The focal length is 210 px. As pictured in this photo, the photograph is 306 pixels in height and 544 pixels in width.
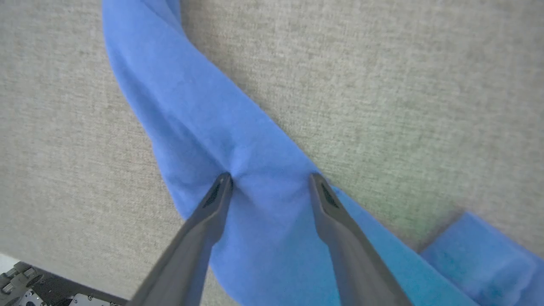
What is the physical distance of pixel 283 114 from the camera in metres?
0.11

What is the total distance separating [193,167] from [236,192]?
0.03 meters

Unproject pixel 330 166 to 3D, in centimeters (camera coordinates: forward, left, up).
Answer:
(11.1, -3.2, -0.7)

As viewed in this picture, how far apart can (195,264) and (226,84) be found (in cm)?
7.0

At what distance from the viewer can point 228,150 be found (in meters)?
0.10

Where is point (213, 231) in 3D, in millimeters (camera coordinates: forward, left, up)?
(80, 22, -30)

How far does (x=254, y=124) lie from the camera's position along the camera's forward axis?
9.6 centimetres

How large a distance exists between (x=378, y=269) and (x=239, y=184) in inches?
2.72

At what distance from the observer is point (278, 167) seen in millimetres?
104

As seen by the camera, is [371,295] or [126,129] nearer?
[371,295]

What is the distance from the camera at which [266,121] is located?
0.10 m

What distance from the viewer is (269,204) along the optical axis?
0.342 feet

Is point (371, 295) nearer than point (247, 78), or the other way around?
point (371, 295)

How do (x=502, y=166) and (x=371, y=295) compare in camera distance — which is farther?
(x=502, y=166)

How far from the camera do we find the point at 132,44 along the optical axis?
3.66 inches

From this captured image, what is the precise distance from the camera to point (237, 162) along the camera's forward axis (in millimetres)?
104

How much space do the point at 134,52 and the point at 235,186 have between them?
7.9 centimetres

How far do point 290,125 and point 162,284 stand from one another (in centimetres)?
8.4

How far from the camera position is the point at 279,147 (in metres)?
0.10

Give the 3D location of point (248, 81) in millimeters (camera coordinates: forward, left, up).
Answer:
(107, 11, 36)

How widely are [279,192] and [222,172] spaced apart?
32 millimetres
